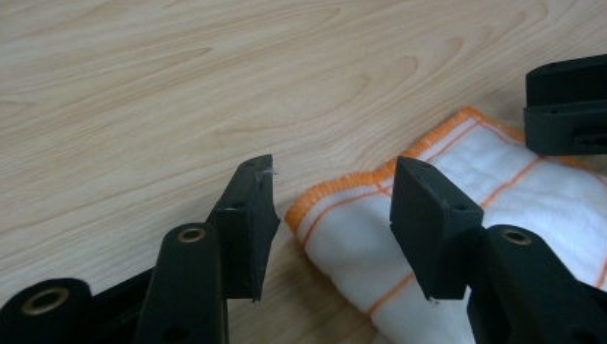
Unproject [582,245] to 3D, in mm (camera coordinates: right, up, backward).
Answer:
(111, -29, -125)

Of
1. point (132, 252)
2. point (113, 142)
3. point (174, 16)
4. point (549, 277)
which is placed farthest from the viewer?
point (174, 16)

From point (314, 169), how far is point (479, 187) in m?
0.076

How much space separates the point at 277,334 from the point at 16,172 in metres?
0.128

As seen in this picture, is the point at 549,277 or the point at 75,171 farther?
the point at 75,171

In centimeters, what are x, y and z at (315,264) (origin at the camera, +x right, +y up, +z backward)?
(0.5, -3.7, -12.7)

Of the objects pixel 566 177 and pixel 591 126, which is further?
pixel 566 177

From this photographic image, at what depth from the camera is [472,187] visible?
14.4 centimetres

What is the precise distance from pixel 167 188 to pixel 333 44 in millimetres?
137

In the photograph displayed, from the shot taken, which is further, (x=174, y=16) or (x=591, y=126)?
(x=174, y=16)

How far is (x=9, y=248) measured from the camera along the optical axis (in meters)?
0.119

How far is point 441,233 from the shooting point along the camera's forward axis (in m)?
0.072

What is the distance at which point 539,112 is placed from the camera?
0.144 m

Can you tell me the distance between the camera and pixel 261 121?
16.6 cm

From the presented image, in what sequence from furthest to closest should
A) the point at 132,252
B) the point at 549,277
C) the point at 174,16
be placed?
the point at 174,16, the point at 132,252, the point at 549,277

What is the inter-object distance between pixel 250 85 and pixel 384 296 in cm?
13.1

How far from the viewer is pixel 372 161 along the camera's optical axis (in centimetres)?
16.3

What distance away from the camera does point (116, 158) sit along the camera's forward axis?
0.471 ft

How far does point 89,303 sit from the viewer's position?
57mm

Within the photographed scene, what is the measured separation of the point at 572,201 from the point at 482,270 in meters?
0.109

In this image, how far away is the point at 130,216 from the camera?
0.131 m

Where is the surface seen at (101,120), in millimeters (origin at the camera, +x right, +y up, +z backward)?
(-98, 25, -153)

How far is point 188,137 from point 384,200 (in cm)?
9.7
